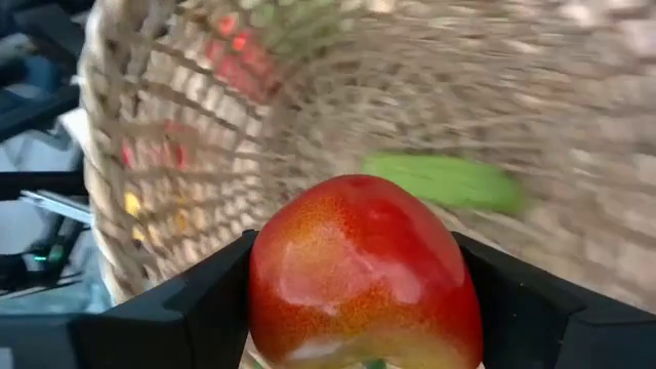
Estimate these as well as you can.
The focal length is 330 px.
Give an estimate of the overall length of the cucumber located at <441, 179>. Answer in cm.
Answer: ~13.1 cm
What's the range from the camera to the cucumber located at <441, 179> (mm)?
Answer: ~260 mm
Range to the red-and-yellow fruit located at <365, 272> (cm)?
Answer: ~6.9 cm
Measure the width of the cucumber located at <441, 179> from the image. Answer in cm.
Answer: ~3.9 cm
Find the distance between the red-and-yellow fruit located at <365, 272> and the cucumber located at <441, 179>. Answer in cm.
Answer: ~21.0 cm
